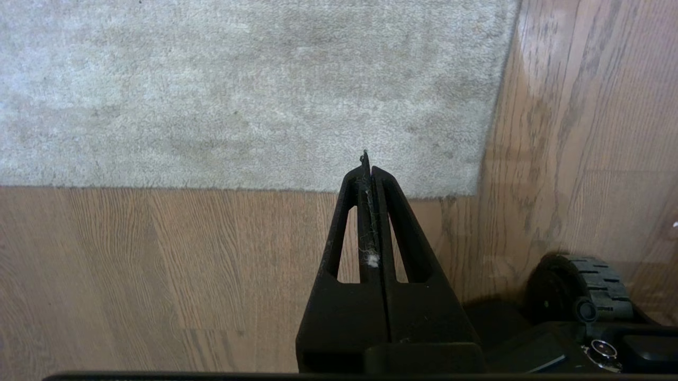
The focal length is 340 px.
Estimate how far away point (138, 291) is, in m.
0.602
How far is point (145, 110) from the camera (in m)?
0.450
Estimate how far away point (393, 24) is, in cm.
39.9
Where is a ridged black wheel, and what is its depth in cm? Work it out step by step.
Pixel: (570, 278)
Endpoints: (527, 288), (623, 286)
Apparent size = √((623 - 527)² + (288 - 286)²) = 96 px
Actual size ≈ 13.4 cm
Distance = focal length · actual size / apparent size = 340 · 13.4 / 96 = 47.5 cm
